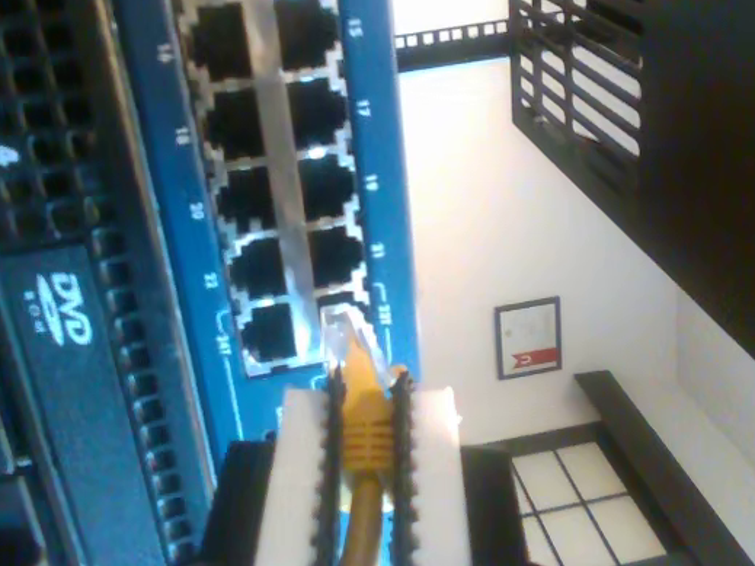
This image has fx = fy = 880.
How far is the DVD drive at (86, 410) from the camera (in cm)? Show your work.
Actual size ≈ 1.4 cm
Opposite edges: (42, 423), (124, 400)
Apparent size = √((124 − 42)² + (423 − 400)²) = 85 px
Distance from the camera = focal length × actual size ÷ apparent size = 880 × 1.4 ÷ 85 = 14.5 cm
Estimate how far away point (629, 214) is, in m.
0.454
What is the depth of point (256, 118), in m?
0.150
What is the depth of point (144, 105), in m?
0.144
